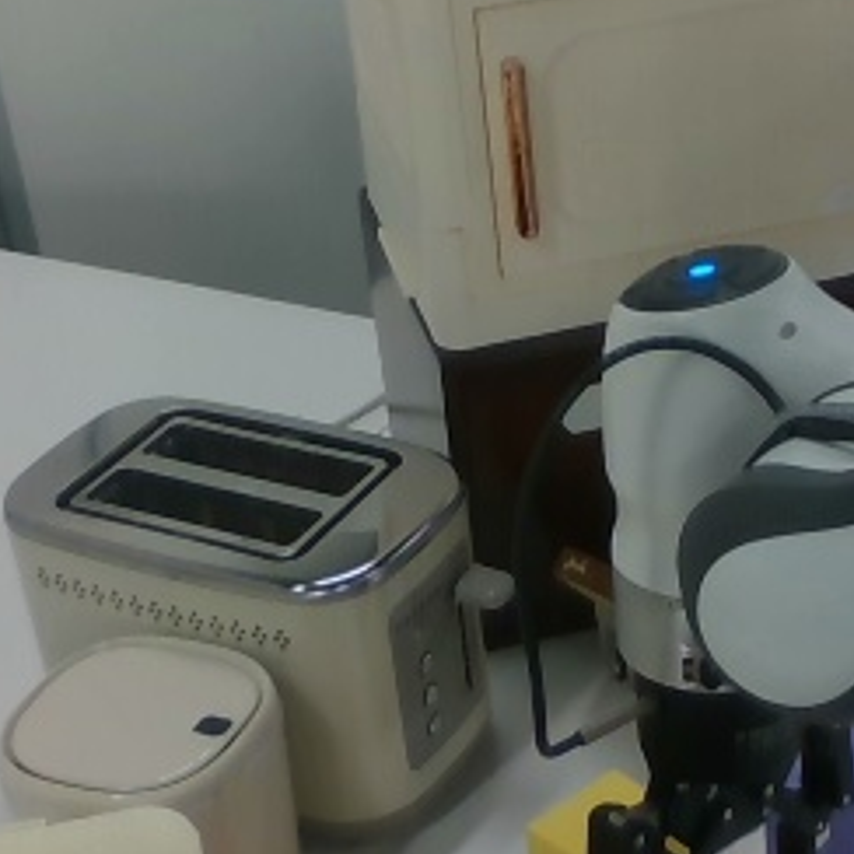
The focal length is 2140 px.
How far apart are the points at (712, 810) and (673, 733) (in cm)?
5.4
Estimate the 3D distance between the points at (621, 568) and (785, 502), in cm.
16.9
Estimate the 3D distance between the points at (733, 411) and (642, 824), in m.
0.211
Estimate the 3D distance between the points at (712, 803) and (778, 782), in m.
0.035
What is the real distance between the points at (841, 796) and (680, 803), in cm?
11.1
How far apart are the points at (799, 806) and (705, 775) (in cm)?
8.3
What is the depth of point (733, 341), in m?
0.823
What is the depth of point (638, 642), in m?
0.908
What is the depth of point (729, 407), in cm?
83.4
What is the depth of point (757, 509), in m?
0.752
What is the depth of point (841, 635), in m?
0.740
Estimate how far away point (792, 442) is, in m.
0.789
